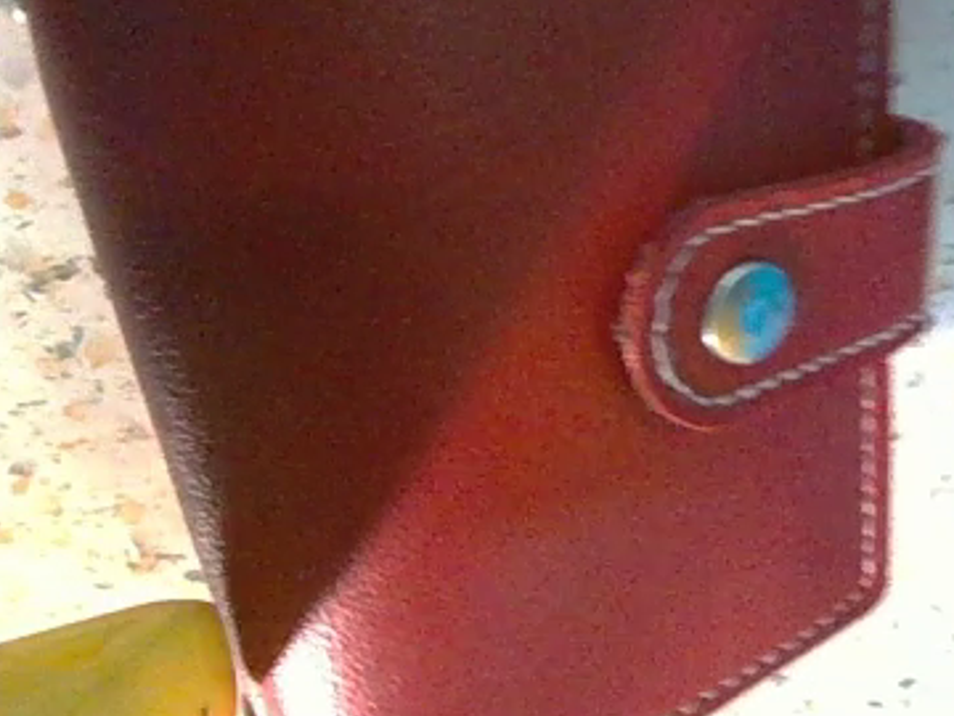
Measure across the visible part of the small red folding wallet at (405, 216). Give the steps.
Actual size ≈ 7.2 cm
Edge pixels: (117, 312), (887, 58)
Apparent size = √((887 - 117)² + (312 - 58)²) = 811 px
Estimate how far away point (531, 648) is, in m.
0.100
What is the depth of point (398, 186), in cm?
7.9
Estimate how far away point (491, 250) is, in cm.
8.4
